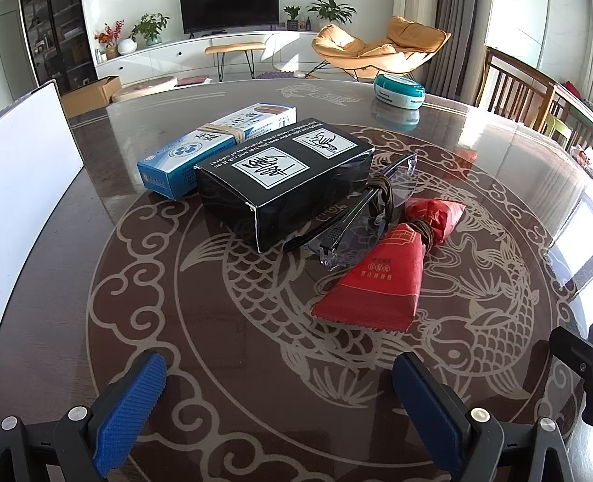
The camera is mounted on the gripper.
Point to a red packet. Not visible? Then just say can't see it.
(380, 277)
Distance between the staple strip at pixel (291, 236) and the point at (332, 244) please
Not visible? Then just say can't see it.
can't see it
Give the depth of the black box relative to the camera. Not visible? Then just say can't see it.
5.7 inches
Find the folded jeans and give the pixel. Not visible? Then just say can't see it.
can't see it
